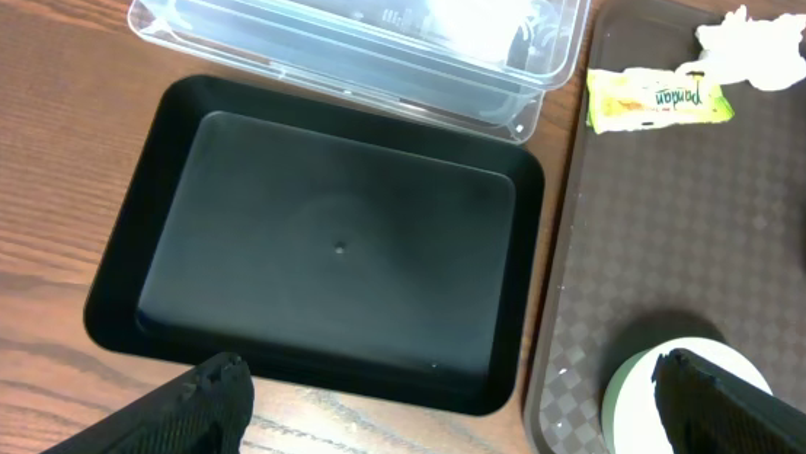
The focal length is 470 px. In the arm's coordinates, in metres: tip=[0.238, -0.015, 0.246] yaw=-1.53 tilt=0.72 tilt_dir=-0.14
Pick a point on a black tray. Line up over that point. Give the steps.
Black tray: at (319, 252)
Where the gripper would land: (393, 341)
Gap right in the image: about -0.056 m
Gap up in the image: about 0.061 m
Image right, in the arm's axes = (cos(yaw), sin(yaw)) = (cos(-1.53), sin(-1.53)) = (0.041, -0.999)
Image up, in the arm's axes = (-sin(yaw), cos(yaw)) = (0.999, 0.041)
Move = gap right * image right + gap up * image up = -0.056 * (0.041, -0.999) + 0.061 * (0.999, 0.041) = (0.059, 0.058) m
New position = tip + move = (0.238, -0.015) + (0.059, 0.058) = (0.297, 0.043) m
Distance to move = sqrt(0.059^2 + 0.058^2) = 0.083 m
Lined up before the move (within 0.02 m)? 0.083 >= 0.02, so no
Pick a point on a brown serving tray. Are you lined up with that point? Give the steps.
Brown serving tray: at (710, 232)
Where the gripper would land: (393, 341)
Gap right in the image: about 0.258 m
Gap up in the image: about 0.089 m
Image right, in the arm's axes = (cos(yaw), sin(yaw)) = (cos(-1.53), sin(-1.53)) = (0.041, -0.999)
Image up, in the arm's axes = (-sin(yaw), cos(yaw)) = (0.999, 0.041)
Move = gap right * image right + gap up * image up = 0.258 * (0.041, -0.999) + 0.089 * (0.999, 0.041) = (0.099, -0.254) m
New position = tip + move = (0.238, -0.015) + (0.099, -0.254) = (0.337, -0.269) m
Distance to move = sqrt(0.099^2 + (-0.254)^2) = 0.273 m
Lined up (within 0.02 m)? 0.273 >= 0.02, so no
